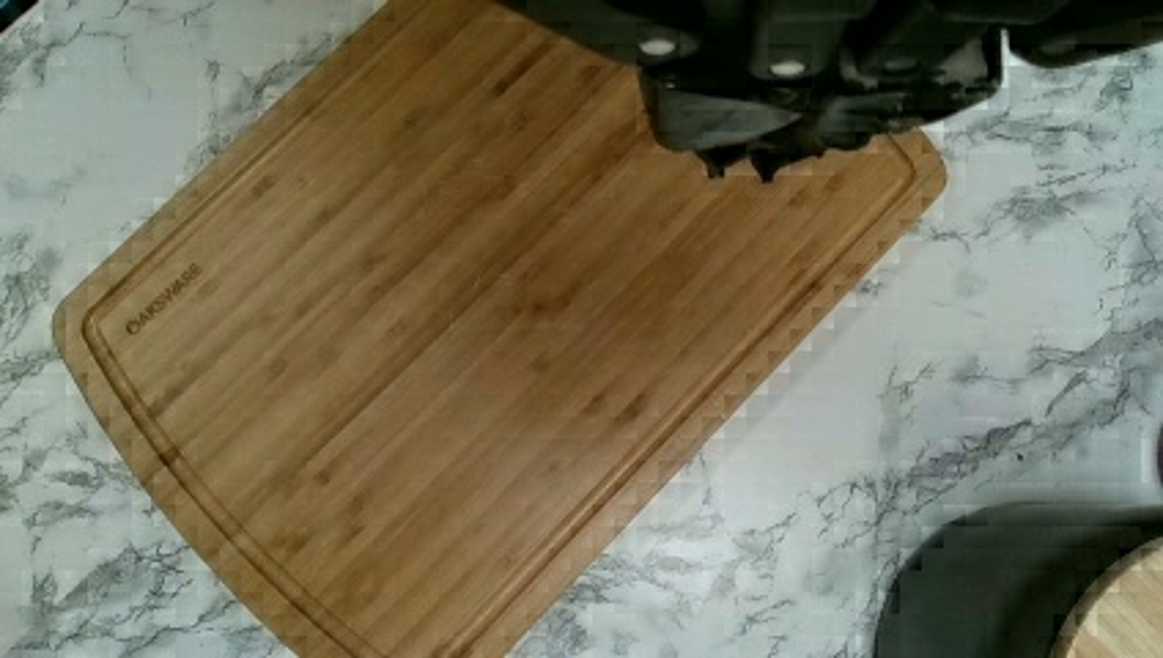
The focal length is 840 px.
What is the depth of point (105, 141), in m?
0.48
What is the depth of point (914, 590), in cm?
40.4
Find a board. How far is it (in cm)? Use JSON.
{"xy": [453, 371], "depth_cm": 43.4}
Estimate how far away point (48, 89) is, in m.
0.49
